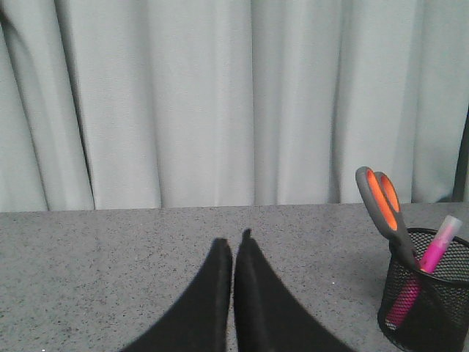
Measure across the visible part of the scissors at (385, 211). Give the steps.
Real size ≈ 9.9 cm
Edges: (366, 166), (409, 265)
Apparent size = √((409 − 366)² + (265 − 166)²) = 108 px
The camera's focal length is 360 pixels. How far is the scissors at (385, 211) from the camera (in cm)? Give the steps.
Depth = focal length × real size ÷ apparent size = 360 × 9.9 ÷ 108 = 33.0 cm
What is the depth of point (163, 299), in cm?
41.7
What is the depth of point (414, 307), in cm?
34.0
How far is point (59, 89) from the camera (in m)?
0.517
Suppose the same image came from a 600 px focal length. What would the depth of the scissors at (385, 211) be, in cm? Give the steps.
Depth = focal length × real size ÷ apparent size = 600 × 9.9 ÷ 108 = 55.0 cm
